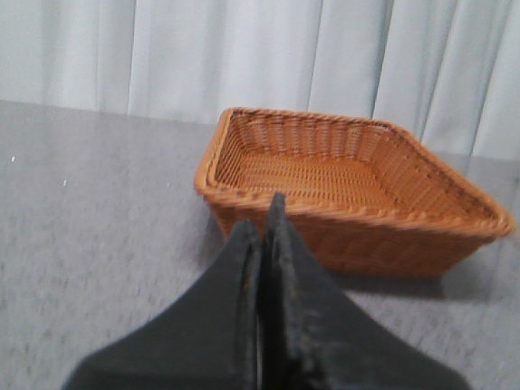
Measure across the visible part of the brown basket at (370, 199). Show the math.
Real size: about 23.9 cm
Opposite edges: (195, 175), (509, 214)
Size in pixels = sqrt((509 - 195)^2 + (214 - 175)^2) = 316 px
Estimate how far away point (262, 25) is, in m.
0.744
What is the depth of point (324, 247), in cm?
33.0
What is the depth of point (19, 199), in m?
0.420
